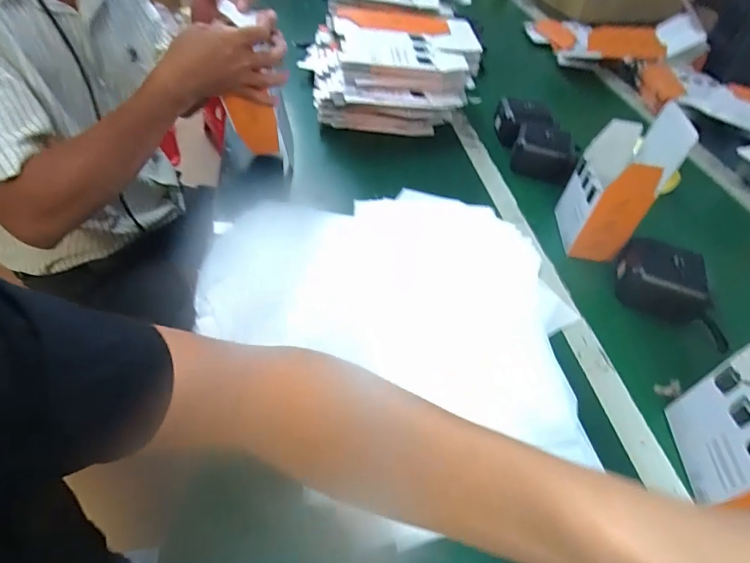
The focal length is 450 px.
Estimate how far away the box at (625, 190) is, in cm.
57.4
